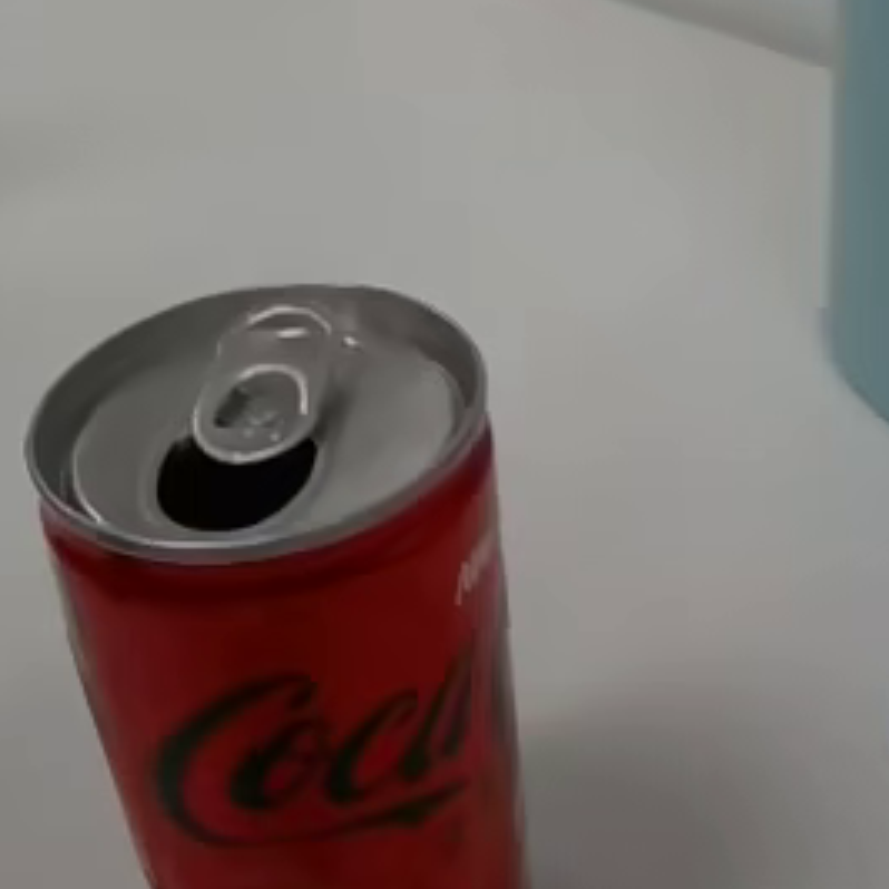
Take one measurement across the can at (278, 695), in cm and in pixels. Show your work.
Actual span: about 5.0 cm
Endpoints: (93, 717), (508, 670)
Apparent span = sqrt((508 - 93)^2 + (717 - 670)^2) = 418 px
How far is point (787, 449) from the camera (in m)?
0.30
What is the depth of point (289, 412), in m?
0.15
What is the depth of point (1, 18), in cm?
66.1
